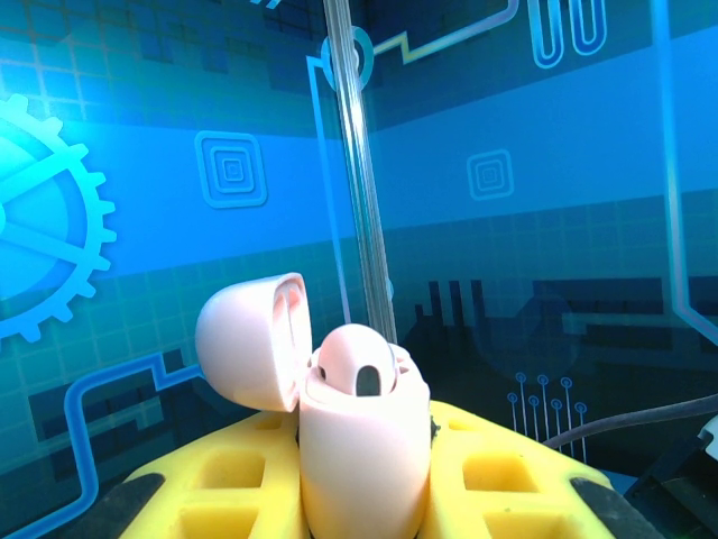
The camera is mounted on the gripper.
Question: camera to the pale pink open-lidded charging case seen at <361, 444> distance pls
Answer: 0.059 meters

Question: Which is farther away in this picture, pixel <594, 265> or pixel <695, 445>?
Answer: pixel <594, 265>

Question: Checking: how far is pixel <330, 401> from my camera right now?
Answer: 0.063 meters

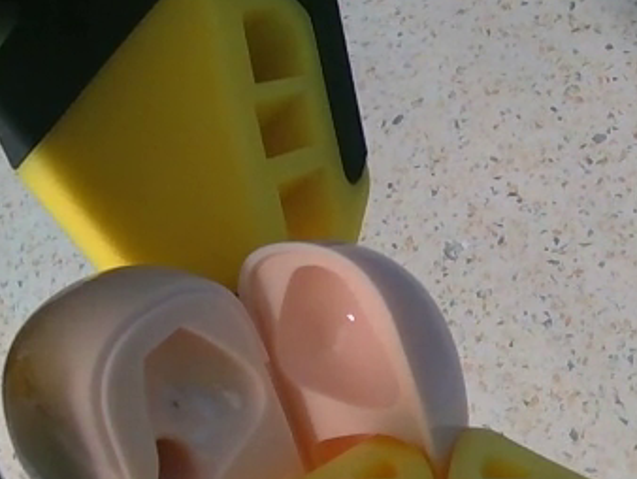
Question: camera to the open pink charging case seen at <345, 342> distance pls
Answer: 0.093 meters

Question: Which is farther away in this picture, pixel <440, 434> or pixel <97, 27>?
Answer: pixel <97, 27>

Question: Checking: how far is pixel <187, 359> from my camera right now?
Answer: 0.094 meters

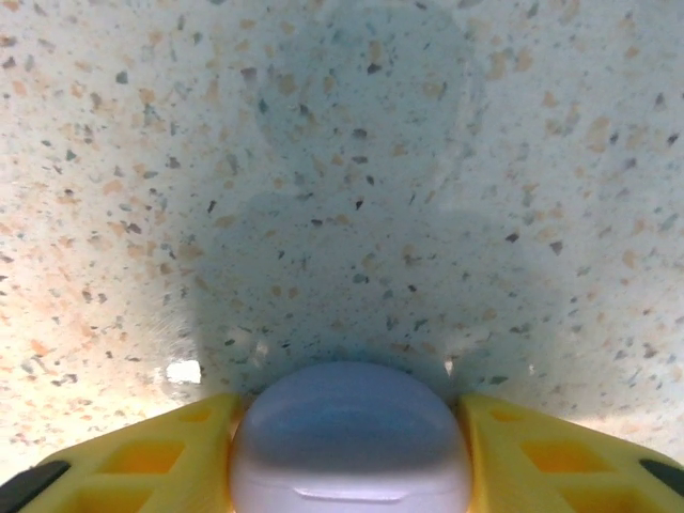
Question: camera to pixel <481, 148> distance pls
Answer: 0.072 meters

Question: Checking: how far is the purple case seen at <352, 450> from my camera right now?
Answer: 0.072 meters

